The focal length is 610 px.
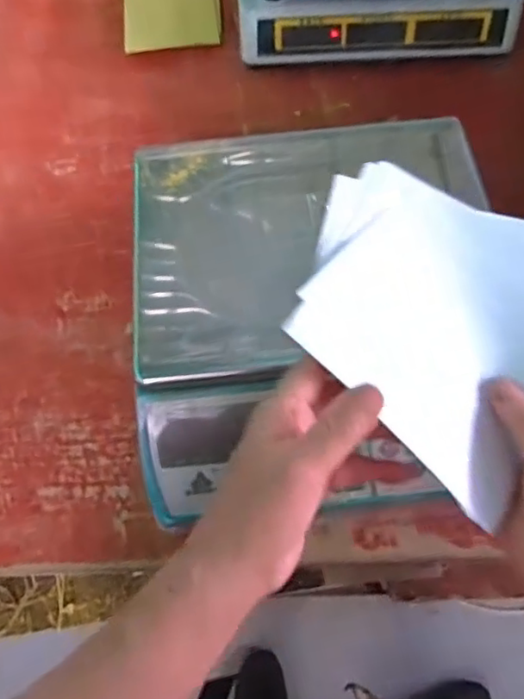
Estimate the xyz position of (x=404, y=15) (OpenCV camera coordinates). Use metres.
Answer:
(0.157, -0.368, 0.643)

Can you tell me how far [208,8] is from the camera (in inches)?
28.82

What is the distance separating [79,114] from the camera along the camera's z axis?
0.690m

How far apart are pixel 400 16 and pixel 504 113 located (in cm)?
16.2

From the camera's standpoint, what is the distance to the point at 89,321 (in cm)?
57.6

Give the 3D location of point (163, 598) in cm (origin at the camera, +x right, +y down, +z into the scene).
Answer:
(-4.8, 12.1, 31.0)

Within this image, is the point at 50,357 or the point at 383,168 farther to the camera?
the point at 50,357

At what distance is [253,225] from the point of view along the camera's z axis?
49.6cm

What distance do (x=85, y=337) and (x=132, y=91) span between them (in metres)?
0.321

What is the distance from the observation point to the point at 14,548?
1.631 feet

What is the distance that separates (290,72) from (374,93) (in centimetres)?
10.6

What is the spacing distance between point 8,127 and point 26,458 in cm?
39.7

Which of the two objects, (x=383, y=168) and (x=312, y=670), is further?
(x=312, y=670)

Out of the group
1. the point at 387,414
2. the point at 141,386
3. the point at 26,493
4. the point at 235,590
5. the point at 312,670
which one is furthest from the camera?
the point at 312,670

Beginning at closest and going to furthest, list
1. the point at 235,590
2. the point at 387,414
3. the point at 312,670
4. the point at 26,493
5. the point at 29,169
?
the point at 235,590 < the point at 387,414 < the point at 26,493 < the point at 29,169 < the point at 312,670

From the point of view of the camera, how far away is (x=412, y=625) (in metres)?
1.274

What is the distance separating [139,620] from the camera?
309 mm

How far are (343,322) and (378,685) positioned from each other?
114.9 cm

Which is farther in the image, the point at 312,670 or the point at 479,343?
the point at 312,670

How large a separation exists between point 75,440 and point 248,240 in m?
0.227

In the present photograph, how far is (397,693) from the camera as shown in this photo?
1257mm

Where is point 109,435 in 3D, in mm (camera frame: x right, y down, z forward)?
(-131, 73, 530)

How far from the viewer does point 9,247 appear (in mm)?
608
